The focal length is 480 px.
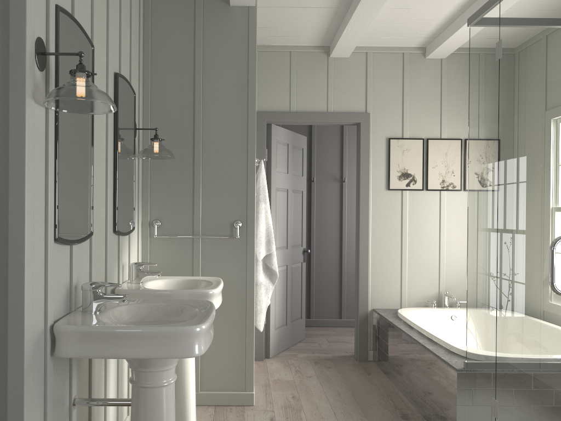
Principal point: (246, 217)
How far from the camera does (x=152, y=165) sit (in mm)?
3258

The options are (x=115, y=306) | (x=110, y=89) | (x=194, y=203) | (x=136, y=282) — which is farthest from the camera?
(x=194, y=203)

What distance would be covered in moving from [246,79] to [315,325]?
3.28 m

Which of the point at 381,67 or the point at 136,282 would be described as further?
the point at 381,67

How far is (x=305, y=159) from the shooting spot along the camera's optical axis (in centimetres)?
500

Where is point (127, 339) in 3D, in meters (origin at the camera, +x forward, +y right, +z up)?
(1.65, -0.41, -0.41)

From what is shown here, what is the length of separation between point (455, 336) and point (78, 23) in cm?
361

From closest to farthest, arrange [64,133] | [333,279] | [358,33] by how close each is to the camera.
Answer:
[64,133], [358,33], [333,279]

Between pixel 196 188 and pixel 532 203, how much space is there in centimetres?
196

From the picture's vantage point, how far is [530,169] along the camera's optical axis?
2.05 m

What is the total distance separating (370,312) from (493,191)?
7.13ft

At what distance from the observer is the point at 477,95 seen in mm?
2521

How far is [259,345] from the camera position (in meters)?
4.27

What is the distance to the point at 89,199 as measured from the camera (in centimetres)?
207

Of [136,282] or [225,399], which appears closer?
[136,282]

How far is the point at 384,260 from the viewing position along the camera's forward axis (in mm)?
4298

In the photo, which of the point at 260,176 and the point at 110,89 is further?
the point at 260,176

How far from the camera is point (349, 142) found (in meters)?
5.60

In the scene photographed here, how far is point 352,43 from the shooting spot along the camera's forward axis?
12.9 ft

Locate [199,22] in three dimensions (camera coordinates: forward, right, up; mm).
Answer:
(3242, -316, 1307)

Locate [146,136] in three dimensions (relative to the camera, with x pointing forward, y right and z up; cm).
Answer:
(324, -67, 55)

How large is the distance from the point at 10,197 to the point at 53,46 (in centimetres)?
57

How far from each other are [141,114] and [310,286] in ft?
10.5
